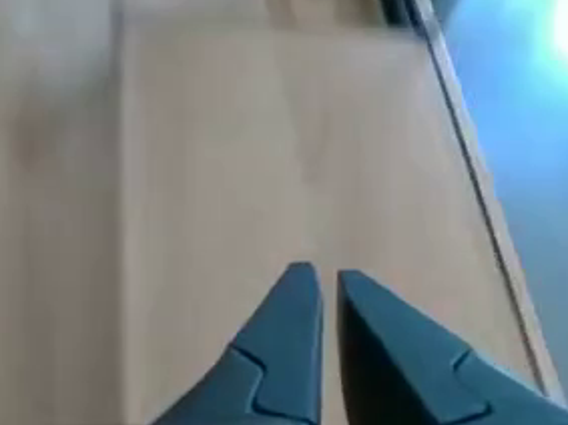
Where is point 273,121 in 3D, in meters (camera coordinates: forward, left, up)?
(0.365, 0.005, 0.052)

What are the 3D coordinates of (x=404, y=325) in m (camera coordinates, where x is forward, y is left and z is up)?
(0.081, -0.015, -0.014)

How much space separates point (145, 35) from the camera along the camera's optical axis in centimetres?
37.3

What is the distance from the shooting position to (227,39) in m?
0.387

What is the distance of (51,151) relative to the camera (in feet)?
1.218

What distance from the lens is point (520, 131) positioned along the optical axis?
1.754 m

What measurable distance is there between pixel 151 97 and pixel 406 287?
0.555ft

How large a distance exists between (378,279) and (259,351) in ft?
0.867

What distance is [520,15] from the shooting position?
79.36 inches

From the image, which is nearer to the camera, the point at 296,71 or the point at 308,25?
the point at 296,71

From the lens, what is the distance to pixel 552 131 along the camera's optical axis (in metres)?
1.787

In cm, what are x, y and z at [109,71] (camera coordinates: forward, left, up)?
(41.1, 11.1, 9.1)

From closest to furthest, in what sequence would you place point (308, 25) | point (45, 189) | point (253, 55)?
point (45, 189) < point (253, 55) < point (308, 25)

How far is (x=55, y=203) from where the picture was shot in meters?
0.356

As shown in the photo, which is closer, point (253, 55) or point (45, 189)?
point (45, 189)

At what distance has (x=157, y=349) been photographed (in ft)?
0.940

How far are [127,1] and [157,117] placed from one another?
143mm

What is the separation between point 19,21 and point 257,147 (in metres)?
0.189

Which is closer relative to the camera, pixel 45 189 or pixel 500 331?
pixel 500 331

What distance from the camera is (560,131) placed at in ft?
5.894

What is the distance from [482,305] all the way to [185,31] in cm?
22.8

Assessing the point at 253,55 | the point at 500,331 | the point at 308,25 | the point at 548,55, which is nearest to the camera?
the point at 500,331

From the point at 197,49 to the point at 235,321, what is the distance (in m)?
0.167
